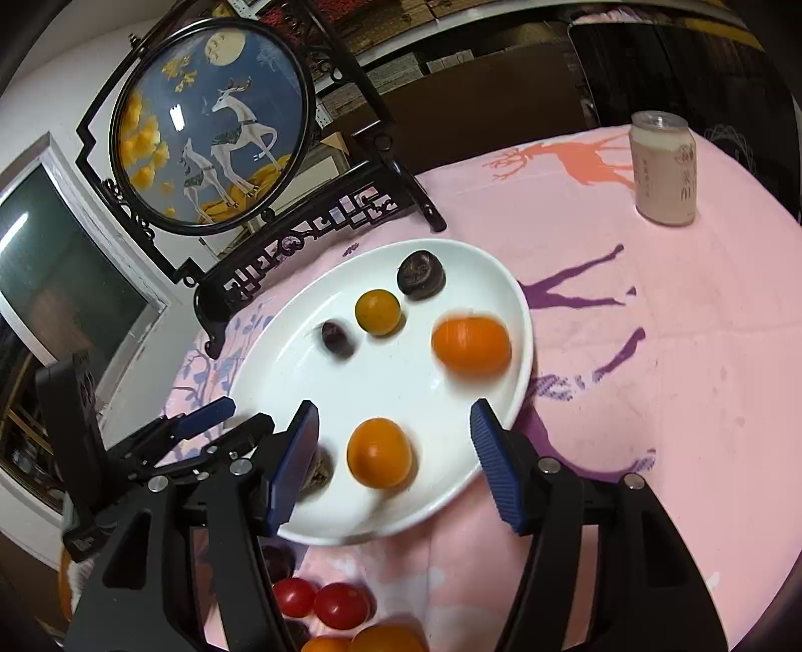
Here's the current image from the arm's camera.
Taking depth into account, the pink tablecloth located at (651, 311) and the yellow-orange fruit located at (378, 311) are 7.7in apart.
Taking depth into account, the dark carved wooden screen located at (215, 130) and the dark wrinkled fruit located at (420, 276) are 12.6in apart.
The breadth of the dark wrinkled fruit located at (420, 276) is about 1.6in.
By my estimate, the pink tablecloth is 5.8in from the camera.
In this photo, of the yellow-orange fruit located at (378, 311) and the dark carved wooden screen, the one closer to the camera is the yellow-orange fruit.
The estimated width of the yellow-orange fruit located at (378, 311) is 1.4in.
The distance between the lens and the small dark plum is 10.0in.
